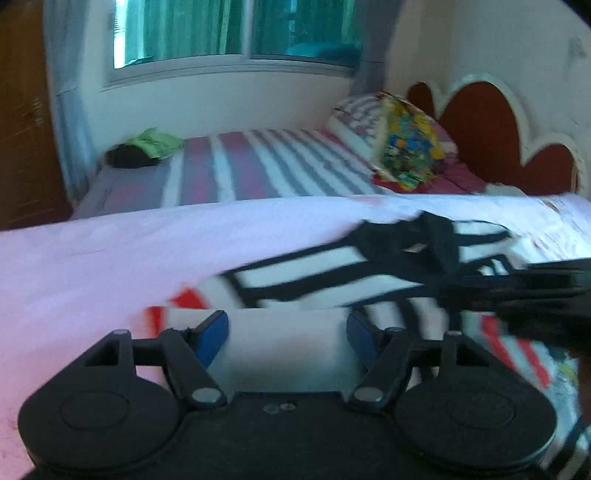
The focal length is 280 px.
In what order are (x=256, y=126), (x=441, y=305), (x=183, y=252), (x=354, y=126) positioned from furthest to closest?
1. (x=256, y=126)
2. (x=354, y=126)
3. (x=183, y=252)
4. (x=441, y=305)

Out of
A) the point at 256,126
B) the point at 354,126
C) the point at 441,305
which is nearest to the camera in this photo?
the point at 441,305

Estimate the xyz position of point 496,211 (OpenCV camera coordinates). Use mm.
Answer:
(369, -70, 380)

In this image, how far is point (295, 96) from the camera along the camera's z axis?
1.486 metres

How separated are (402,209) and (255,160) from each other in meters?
0.924

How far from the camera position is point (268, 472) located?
0.124ft

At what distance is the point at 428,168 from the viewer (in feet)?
3.702

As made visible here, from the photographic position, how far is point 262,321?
169 millimetres

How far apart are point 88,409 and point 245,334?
0.395ft

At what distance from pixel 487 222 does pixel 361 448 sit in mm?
389

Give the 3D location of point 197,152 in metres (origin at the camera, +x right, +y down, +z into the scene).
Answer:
(-0.445, -0.469, 1.194)

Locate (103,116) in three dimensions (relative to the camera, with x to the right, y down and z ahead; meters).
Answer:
(-1.055, -0.756, 1.133)

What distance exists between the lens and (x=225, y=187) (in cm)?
92.2

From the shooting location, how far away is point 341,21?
1329 millimetres

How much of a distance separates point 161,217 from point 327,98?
162.8 cm

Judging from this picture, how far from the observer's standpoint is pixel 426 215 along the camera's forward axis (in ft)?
0.976

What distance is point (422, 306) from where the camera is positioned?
0.192 metres

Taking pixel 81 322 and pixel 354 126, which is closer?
pixel 81 322

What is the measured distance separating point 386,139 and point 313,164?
390mm

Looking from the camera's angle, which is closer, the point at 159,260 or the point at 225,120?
the point at 159,260

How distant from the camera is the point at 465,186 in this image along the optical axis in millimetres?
1129

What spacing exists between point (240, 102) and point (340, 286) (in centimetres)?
152.8
